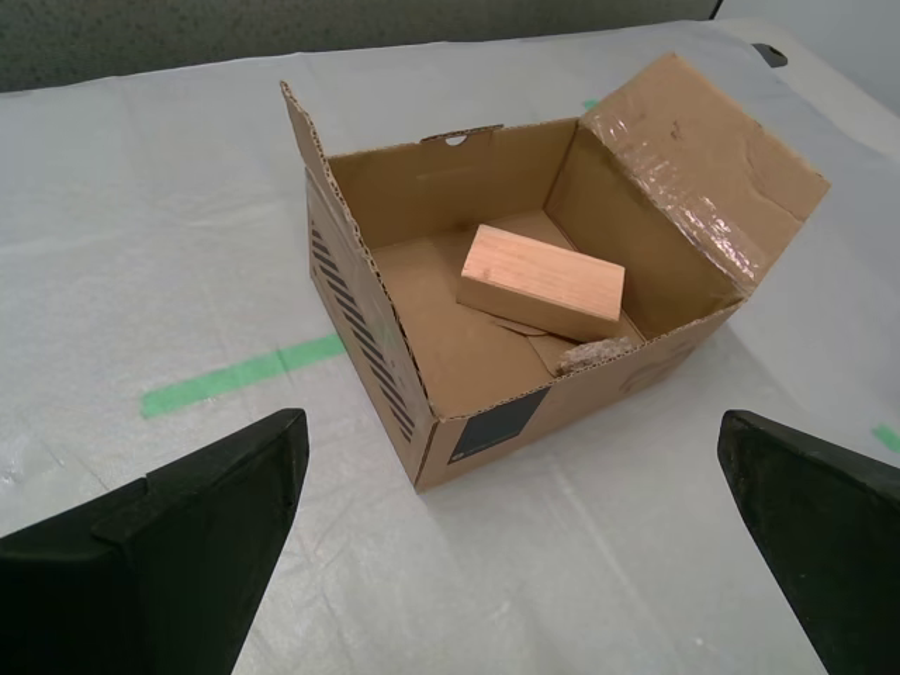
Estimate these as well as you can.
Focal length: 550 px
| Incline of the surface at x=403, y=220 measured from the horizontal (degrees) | 89 |
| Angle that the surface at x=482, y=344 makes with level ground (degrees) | 2 |
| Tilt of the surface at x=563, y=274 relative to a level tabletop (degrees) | 3 |
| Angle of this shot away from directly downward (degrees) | 36 |
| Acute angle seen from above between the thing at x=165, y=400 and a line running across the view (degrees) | 28 |
